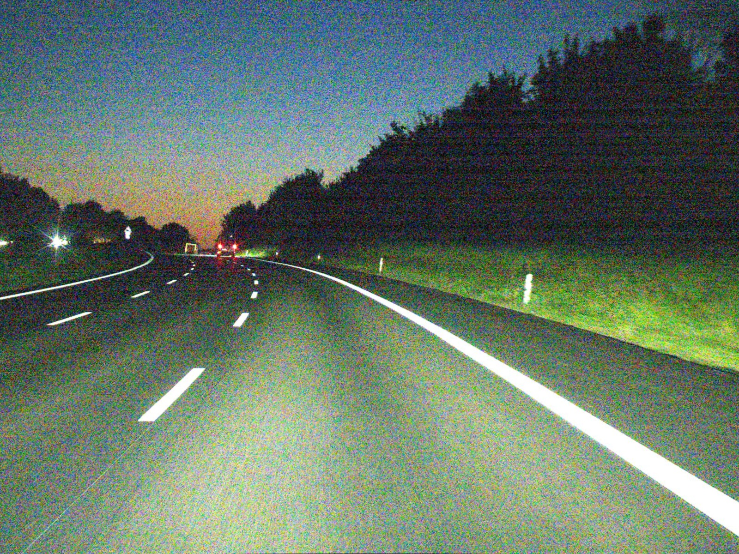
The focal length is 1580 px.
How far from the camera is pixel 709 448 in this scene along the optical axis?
1253 cm

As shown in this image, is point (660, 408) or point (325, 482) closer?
point (325, 482)

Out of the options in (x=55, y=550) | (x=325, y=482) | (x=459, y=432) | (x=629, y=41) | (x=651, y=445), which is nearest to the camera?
(x=55, y=550)

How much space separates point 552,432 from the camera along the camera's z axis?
13.5 metres

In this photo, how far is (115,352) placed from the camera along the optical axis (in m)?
23.4

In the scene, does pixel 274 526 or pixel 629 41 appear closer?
pixel 274 526

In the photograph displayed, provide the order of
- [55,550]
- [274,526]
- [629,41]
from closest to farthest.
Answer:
[55,550] → [274,526] → [629,41]

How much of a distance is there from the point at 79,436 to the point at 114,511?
378 centimetres

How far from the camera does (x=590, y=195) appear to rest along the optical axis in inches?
2222

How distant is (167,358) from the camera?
874 inches

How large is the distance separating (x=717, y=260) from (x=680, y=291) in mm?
5633

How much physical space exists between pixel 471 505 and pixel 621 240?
37213 millimetres

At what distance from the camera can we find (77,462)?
11.4m

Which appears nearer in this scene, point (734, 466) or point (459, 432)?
point (734, 466)

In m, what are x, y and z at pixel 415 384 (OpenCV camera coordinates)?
(0.53, 1.23, 18.23)

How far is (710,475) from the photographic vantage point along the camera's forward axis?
35.6 feet

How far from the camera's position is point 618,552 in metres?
8.19

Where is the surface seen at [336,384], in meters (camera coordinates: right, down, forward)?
(-0.37, 1.22, 18.06)

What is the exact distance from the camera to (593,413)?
15.0 meters

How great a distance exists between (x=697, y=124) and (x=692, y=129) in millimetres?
198

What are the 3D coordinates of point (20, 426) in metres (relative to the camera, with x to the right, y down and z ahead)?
(-3.04, 1.29, 13.76)

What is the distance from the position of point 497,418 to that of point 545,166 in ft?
185

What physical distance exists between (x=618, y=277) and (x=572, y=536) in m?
32.8
